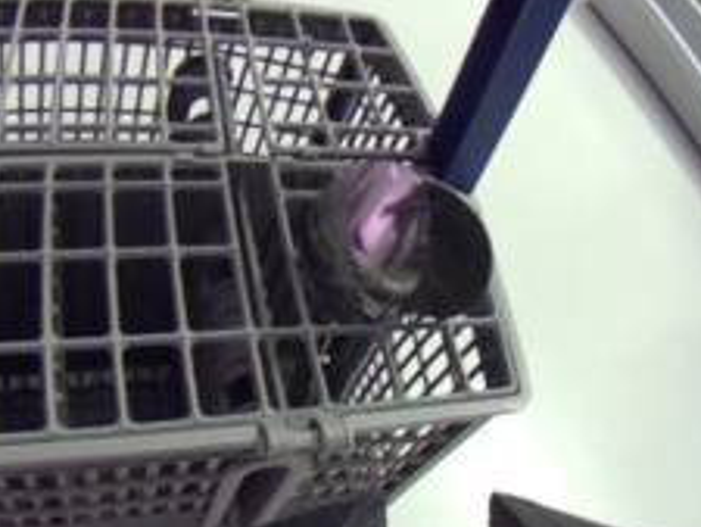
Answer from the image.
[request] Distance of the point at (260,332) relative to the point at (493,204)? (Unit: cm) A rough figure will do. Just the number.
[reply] 26
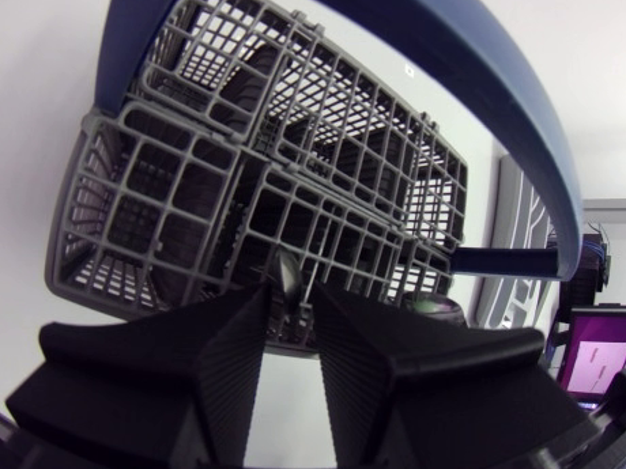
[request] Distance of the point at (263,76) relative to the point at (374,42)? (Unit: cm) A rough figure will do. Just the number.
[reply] 28
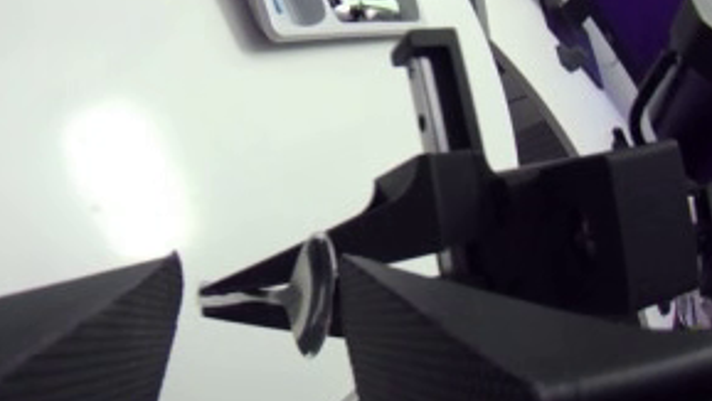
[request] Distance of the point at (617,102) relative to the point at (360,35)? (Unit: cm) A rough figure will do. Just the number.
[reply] 132
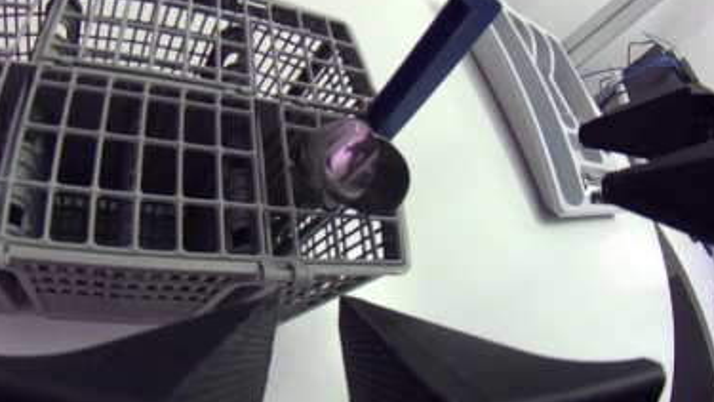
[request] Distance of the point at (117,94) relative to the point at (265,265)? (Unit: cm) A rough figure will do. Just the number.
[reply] 8
